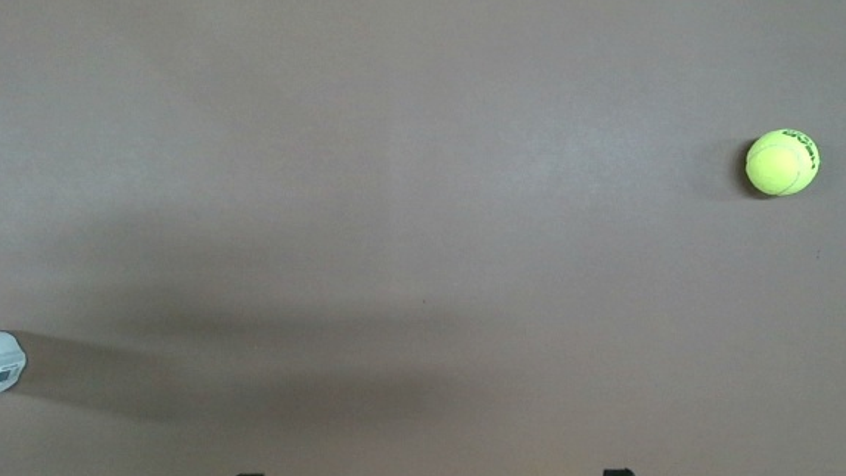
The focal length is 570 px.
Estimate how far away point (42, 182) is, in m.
0.642
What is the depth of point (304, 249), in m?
0.640
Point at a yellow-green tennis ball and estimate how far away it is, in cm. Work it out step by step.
Location: (783, 159)
Edges: (782, 130), (782, 195)
Size in the image = 195 - 130 = 65 px
Real size ≈ 6.4 cm
Distance from the camera = focal length × real size / size in the image = 570 × 6.4 / 65 = 56.1 cm
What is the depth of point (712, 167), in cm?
61.5
